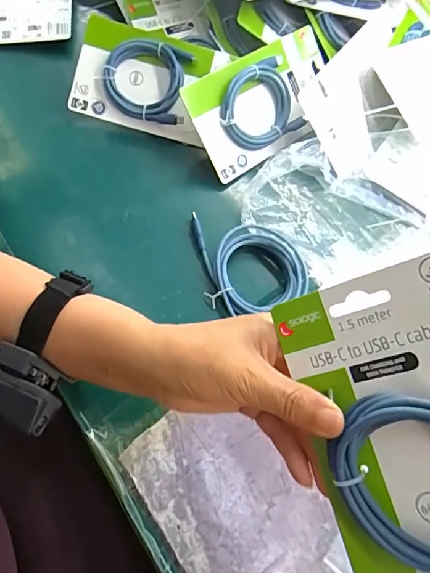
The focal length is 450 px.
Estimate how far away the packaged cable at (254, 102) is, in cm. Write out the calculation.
Edges: (195, 128), (324, 63)
Real size ≈ 15.0 cm
Size in pixels = √((324 − 195)² + (128 − 63)²) = 144 px
Depth = focal length × real size ÷ size in pixels = 450 × 15.0 ÷ 144 = 46.9 cm
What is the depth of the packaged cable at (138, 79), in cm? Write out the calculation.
Edges: (87, 18), (230, 61)
Real size ≈ 15.7 cm
Size in pixels = √((230 − 87)² + (61 − 18)²) = 149 px
Depth = focal length × real size ÷ size in pixels = 450 × 15.7 ÷ 149 = 47.4 cm
